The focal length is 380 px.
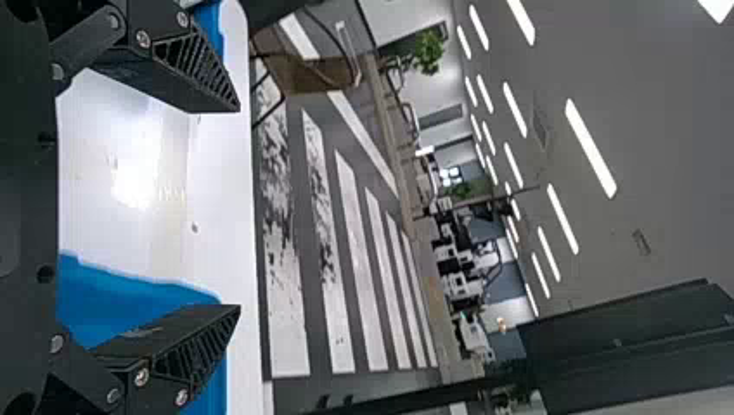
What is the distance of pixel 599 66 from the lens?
3.584 meters

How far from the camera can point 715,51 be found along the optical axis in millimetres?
2179

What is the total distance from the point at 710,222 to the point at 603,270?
2.826 m

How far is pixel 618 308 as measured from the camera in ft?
4.607

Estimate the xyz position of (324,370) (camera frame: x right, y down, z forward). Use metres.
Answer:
(-0.304, 1.044, 2.363)

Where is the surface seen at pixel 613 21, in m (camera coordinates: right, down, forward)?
(2.039, -1.564, 3.155)

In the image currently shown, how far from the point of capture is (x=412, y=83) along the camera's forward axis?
28.363 feet

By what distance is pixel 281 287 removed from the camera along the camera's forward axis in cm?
216.9

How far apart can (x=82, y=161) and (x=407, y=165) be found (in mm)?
7941

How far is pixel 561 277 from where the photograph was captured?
25.824 feet

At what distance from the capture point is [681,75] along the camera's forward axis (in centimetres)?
251.4

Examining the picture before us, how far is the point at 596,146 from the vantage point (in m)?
4.189

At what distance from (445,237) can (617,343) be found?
843.6 centimetres

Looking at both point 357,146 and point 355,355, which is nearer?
point 355,355

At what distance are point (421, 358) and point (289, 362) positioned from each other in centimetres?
348.3

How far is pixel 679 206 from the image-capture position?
116.50 inches

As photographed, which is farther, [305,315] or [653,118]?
[653,118]

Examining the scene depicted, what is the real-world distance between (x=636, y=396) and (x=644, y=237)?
298.7 cm

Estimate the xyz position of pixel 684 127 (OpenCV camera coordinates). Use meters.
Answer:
(2.193, -0.555, 2.621)

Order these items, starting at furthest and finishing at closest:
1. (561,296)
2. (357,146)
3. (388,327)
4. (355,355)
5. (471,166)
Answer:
(471,166) → (561,296) → (357,146) → (388,327) → (355,355)

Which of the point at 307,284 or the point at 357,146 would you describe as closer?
the point at 307,284

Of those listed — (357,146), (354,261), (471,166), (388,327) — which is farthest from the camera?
(471,166)

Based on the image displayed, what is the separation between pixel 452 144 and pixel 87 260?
9145 millimetres
